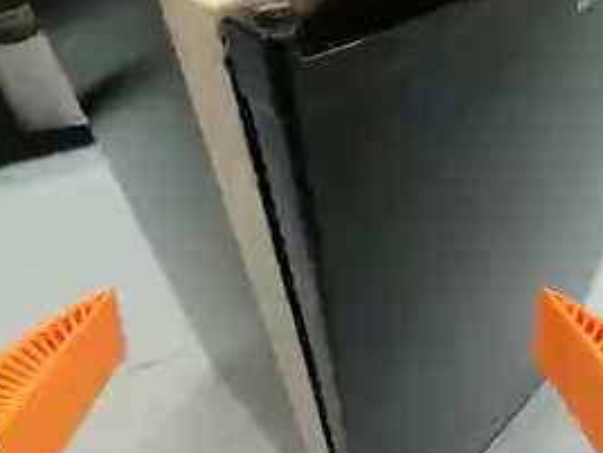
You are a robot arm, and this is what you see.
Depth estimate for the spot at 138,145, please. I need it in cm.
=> 43.5 cm.
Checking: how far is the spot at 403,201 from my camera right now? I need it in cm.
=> 28.5 cm.
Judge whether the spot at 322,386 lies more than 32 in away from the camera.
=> Nope.
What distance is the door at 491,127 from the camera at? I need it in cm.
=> 30.3 cm.
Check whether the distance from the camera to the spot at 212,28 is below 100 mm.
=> Nope.
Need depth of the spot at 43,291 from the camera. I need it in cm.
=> 113.6 cm.
